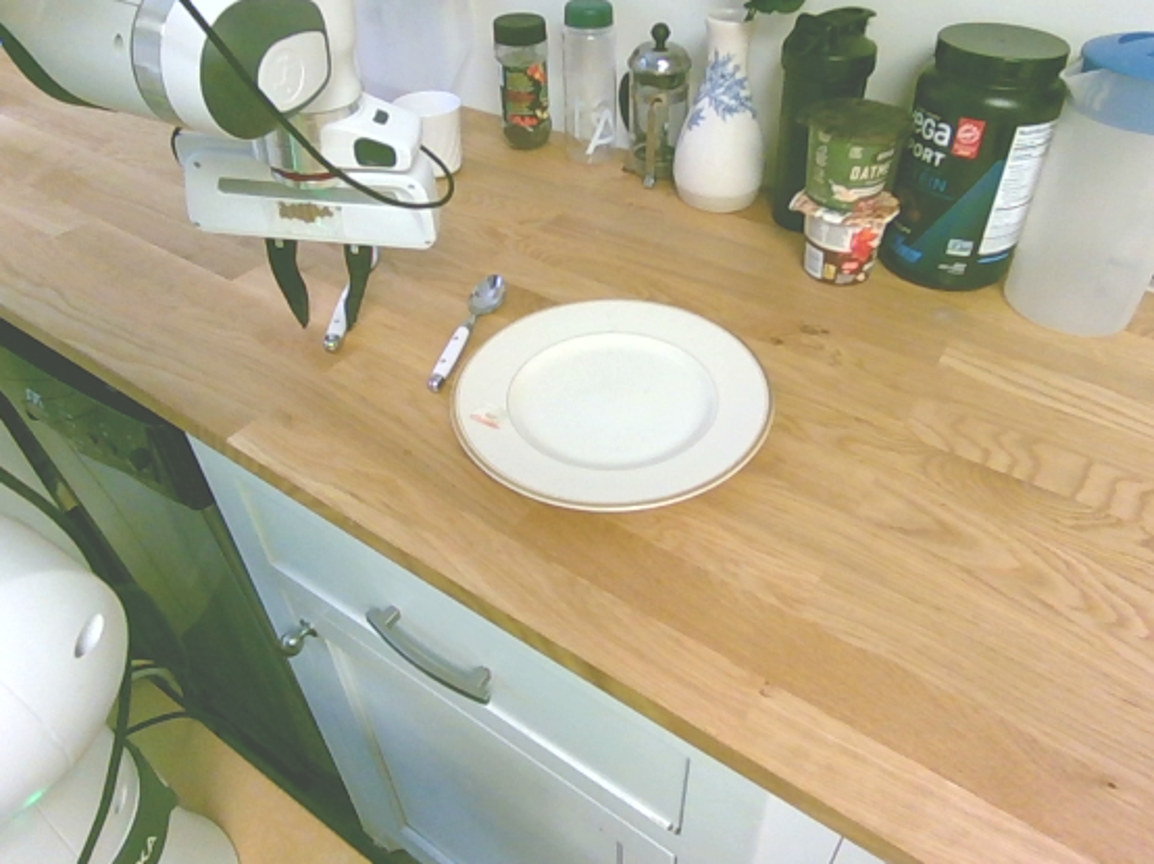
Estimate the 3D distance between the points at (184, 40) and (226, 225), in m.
0.223
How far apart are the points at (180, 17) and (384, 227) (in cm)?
23.0
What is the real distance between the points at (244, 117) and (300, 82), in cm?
4.7
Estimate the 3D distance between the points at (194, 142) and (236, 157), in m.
0.038
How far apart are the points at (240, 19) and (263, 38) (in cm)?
1.5
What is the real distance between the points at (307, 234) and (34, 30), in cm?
23.1
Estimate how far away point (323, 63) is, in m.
0.545
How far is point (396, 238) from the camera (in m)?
0.682
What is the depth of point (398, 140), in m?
0.627
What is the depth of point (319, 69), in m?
0.540
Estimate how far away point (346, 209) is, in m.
0.664
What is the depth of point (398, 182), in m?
0.641
